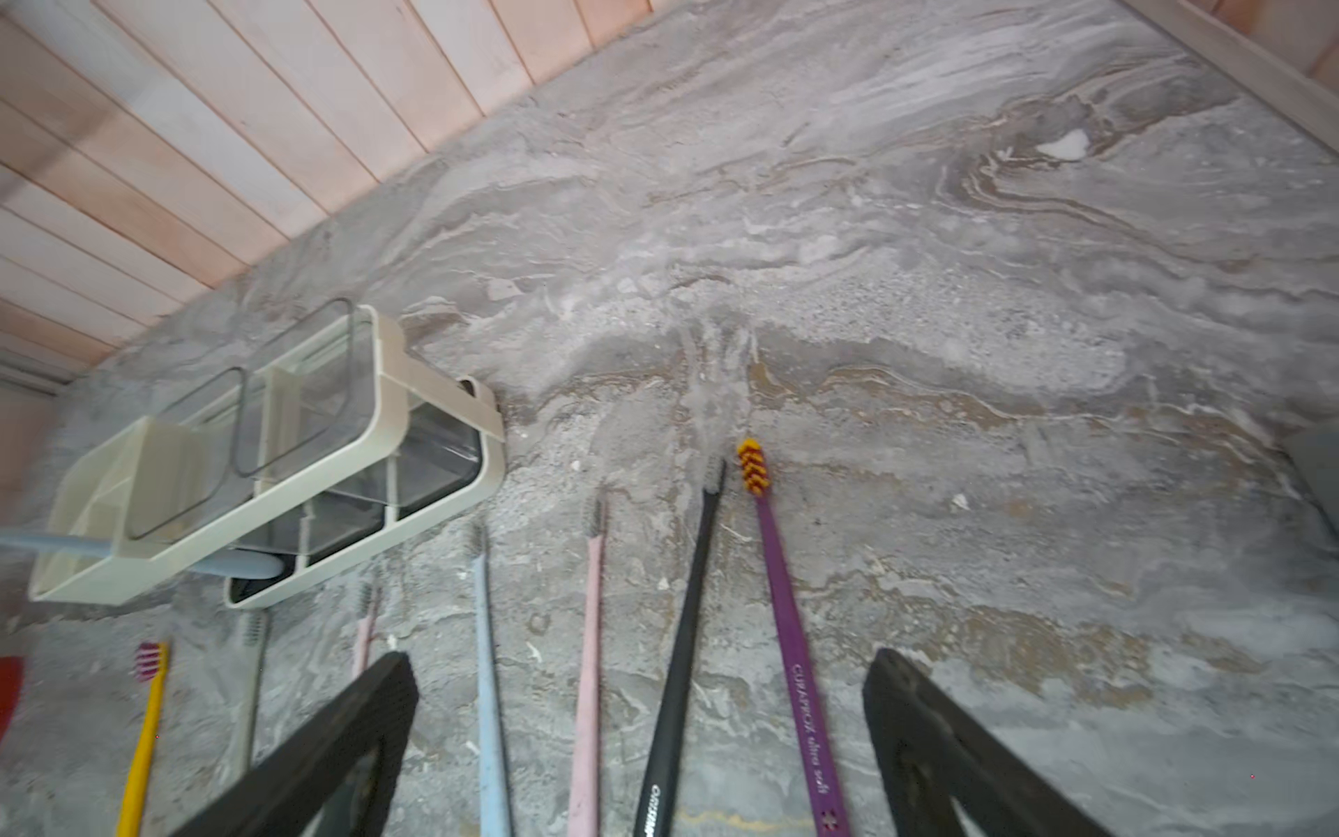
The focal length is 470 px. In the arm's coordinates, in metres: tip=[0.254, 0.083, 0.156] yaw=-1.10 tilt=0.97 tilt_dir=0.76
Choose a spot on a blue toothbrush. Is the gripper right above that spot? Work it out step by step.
Blue toothbrush: at (238, 563)
Spot straight below the gripper: (769, 667)
Error right in the image: about -0.325 m
Error up in the image: about 0.053 m
Image right, in the arm's axes = (cos(yaw), sin(yaw)) = (cos(-1.10), sin(-1.10)) = (0.454, -0.891)
Image up, in the arm's axes = (-sin(yaw), cos(yaw)) = (0.891, 0.454)
Move = error right * image right + error up * image up = -0.325 * (0.454, -0.891) + 0.053 * (0.891, 0.454) = (-0.100, 0.314) m
Target = tip + move = (0.254, 0.083) + (-0.100, 0.314) = (0.154, 0.397) m
Distance to move = sqrt((-0.100)^2 + 0.314^2) = 0.330 m
Lined up (within 0.02 m)? 0.330 >= 0.02, so no
